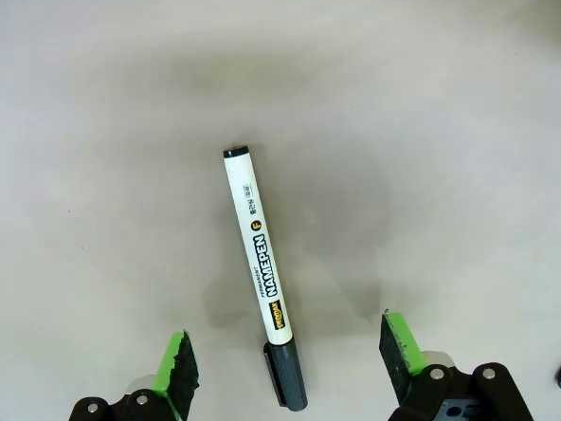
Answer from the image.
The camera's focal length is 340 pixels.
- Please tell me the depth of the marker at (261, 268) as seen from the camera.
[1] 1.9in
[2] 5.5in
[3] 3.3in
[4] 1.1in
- 2
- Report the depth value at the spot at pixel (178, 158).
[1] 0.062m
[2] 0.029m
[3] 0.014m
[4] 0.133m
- 4
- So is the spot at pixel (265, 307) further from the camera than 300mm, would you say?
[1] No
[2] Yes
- 1
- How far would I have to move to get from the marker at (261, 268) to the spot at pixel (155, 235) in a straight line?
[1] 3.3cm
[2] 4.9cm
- 2
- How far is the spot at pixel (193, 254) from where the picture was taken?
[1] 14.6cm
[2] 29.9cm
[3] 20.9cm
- 1
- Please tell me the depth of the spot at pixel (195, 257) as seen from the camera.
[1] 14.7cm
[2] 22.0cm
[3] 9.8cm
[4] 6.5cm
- 1
